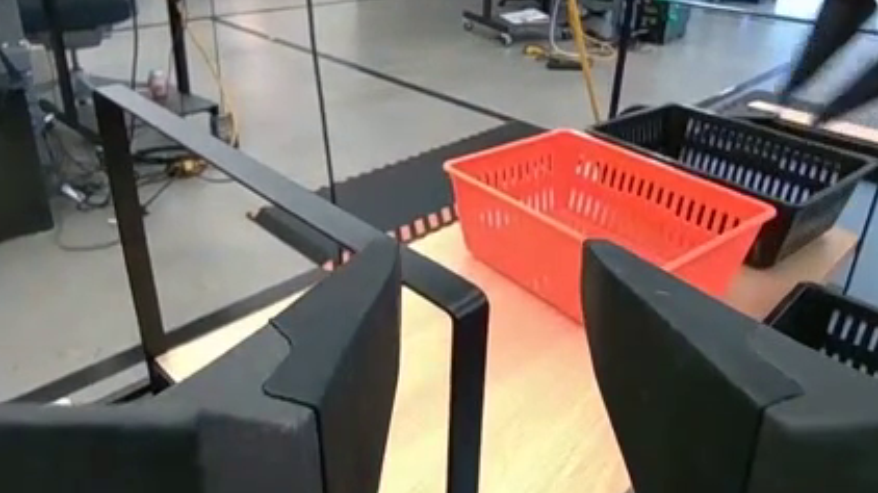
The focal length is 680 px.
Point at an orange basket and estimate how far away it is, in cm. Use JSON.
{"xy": [556, 192], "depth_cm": 46.5}
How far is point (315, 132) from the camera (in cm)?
286.2
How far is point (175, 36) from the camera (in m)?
2.90
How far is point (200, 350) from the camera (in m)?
0.33
